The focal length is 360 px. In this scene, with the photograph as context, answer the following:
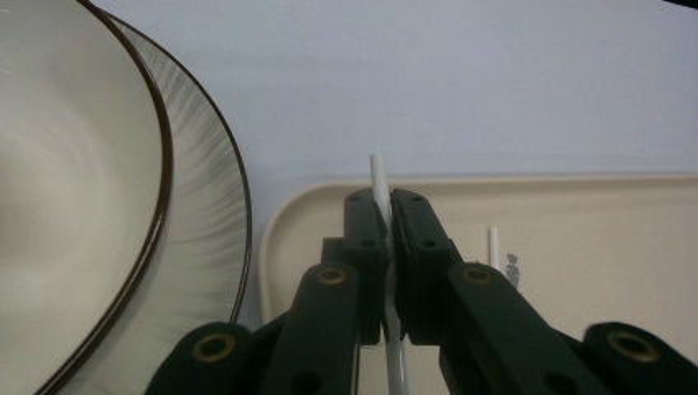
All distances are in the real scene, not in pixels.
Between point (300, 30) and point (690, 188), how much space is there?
0.309 metres

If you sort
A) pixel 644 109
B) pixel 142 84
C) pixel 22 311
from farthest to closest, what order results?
pixel 644 109 > pixel 22 311 > pixel 142 84

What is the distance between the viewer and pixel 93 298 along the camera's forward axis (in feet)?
0.384

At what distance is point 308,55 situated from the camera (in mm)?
196

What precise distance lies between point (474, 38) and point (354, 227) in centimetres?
23.0

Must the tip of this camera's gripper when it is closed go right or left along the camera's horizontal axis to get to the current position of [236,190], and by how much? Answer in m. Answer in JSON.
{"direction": "left", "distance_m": 0.048}

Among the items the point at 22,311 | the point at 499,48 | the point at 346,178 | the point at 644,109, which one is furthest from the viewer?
the point at 644,109

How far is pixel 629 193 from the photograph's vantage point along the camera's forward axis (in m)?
0.243

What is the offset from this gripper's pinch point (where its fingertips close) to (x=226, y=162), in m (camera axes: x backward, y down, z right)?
(-0.011, -0.020, -0.052)

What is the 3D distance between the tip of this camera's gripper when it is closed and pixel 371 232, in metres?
0.031

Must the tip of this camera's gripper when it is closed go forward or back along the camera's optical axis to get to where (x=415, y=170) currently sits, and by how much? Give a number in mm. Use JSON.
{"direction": "forward", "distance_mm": 77}

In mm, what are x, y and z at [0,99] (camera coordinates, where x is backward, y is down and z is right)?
(-123, -34, -121)

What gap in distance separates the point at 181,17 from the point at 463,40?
0.599 feet

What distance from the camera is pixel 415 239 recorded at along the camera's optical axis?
0.079 m

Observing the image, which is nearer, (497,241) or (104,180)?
(104,180)

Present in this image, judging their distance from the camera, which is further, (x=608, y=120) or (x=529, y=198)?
(x=608, y=120)

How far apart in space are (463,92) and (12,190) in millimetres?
227

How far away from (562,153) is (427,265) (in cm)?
21.4

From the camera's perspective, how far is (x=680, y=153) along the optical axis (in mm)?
297

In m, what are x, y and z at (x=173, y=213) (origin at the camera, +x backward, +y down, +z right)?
(-0.129, 0.006, -0.064)

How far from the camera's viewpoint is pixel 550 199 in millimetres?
212

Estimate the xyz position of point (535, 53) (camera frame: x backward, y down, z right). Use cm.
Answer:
(-28.0, -11.4, 14.7)

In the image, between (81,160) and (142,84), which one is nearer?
(142,84)

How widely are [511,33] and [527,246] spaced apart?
0.590 feet

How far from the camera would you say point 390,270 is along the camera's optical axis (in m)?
0.086

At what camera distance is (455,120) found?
21.6 cm

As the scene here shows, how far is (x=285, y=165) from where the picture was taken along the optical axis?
0.540ft
